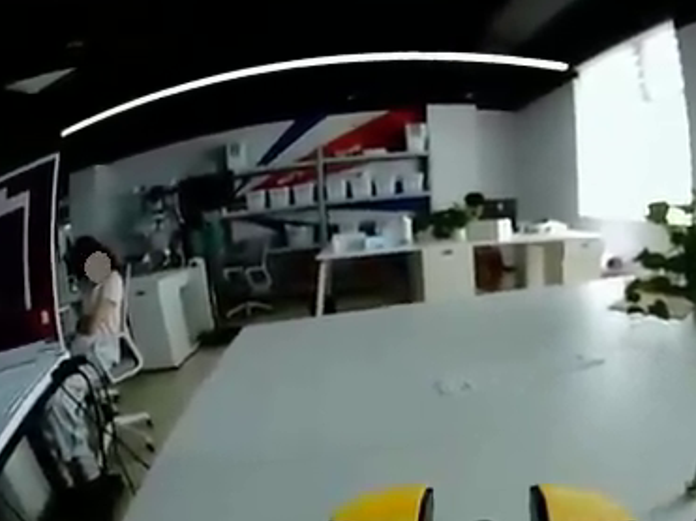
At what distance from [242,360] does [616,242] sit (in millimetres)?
3640

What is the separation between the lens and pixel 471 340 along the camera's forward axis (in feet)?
2.507

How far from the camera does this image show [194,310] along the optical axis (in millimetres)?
3551

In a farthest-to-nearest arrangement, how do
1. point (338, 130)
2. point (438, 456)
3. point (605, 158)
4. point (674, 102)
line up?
1. point (338, 130)
2. point (605, 158)
3. point (674, 102)
4. point (438, 456)

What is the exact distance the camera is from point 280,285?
16.485 ft

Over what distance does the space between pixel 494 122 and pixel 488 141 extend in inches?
12.06

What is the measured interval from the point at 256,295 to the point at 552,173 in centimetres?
386.1

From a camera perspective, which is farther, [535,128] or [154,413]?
[535,128]

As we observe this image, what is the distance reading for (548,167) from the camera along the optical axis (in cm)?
440.1

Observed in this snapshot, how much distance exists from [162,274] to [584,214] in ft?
13.924

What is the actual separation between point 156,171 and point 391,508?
20.420 feet

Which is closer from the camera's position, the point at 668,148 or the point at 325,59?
the point at 668,148

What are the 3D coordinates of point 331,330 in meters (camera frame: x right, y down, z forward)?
(-0.044, 0.170, 0.974)

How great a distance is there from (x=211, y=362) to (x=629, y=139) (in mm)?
4142

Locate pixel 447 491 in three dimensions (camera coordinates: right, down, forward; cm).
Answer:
(8.5, 22.5, 33.2)

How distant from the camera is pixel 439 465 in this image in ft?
1.236

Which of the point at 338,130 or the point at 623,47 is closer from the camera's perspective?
the point at 623,47

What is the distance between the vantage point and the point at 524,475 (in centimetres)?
32.9

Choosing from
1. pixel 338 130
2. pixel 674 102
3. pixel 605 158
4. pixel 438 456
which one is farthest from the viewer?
pixel 338 130

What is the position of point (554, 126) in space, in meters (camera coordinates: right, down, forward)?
(2.353, -1.710, 4.158)

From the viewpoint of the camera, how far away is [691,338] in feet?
1.808

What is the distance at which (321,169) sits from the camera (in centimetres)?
509.4

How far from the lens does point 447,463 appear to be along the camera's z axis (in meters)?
0.379
